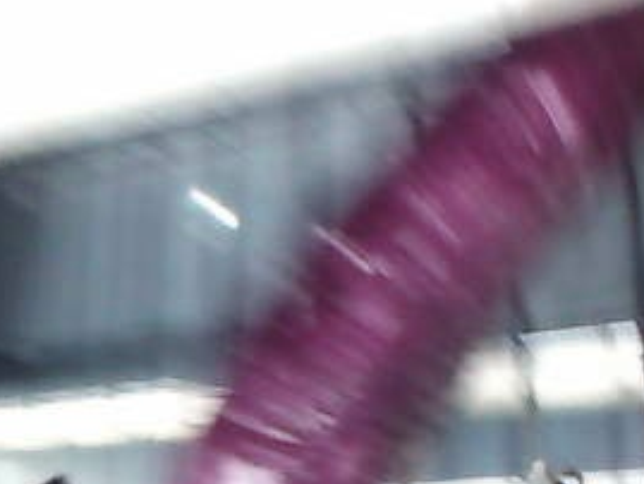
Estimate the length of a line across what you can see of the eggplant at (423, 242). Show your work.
Physical span ~ 3.2 cm
Opposite edges: (358, 195), (503, 301)
Apparent span = sqrt((503 - 358)**2 + (301 - 195)**2) = 180 px
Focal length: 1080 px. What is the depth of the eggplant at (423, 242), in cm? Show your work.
Distance = focal length * physical span / apparent span = 1080 * 3.2 / 180 = 19.2 cm
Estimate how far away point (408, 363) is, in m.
0.18
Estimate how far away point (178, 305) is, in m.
0.30
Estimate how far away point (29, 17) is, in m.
0.11
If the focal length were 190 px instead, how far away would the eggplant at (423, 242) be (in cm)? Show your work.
Distance = focal length * physical span / apparent span = 190 * 3.2 / 180 = 3.4 cm
